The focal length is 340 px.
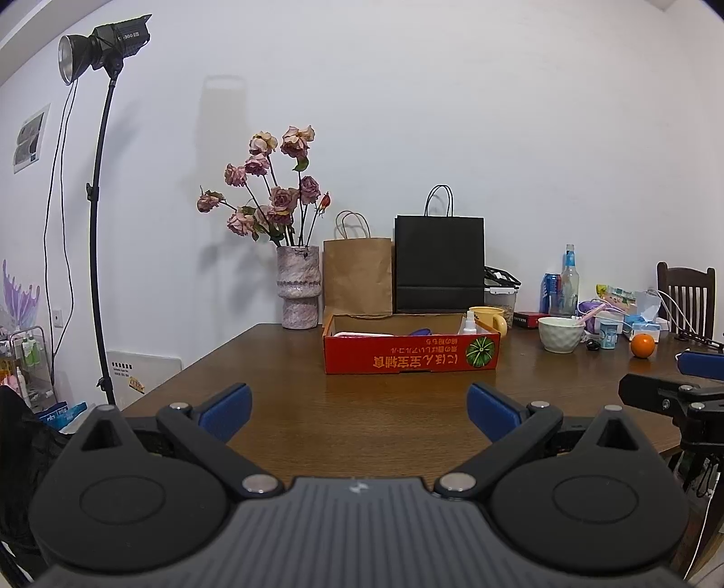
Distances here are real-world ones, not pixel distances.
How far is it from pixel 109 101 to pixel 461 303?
1.248 m

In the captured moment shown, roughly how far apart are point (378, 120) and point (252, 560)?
1.127 metres

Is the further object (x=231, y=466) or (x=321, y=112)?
(x=321, y=112)

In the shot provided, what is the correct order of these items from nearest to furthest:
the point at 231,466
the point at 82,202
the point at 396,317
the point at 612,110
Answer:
the point at 231,466 → the point at 396,317 → the point at 612,110 → the point at 82,202

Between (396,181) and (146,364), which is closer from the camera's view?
(396,181)

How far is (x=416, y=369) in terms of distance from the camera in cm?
59.6

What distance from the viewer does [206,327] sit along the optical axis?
3.623 ft

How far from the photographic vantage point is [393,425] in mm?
411

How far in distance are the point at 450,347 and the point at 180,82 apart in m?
1.346

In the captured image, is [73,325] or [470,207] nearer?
[470,207]

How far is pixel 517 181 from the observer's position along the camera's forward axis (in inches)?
38.30

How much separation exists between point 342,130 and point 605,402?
101.5 centimetres

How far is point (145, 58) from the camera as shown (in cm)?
96.5

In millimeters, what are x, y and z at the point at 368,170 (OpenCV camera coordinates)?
(26, -410, 1001)

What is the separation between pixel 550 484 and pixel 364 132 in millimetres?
1095

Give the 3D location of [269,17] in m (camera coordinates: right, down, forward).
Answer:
(-0.354, -1.107, 0.931)

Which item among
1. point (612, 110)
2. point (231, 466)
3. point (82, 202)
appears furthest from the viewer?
point (82, 202)

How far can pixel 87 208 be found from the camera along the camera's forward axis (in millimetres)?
1070

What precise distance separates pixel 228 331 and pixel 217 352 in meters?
0.415

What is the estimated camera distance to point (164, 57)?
0.965 m

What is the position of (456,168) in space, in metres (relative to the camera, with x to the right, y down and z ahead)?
(0.305, -0.420, 0.983)

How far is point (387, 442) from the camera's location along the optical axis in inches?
14.56

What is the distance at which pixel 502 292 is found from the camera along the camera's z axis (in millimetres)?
911
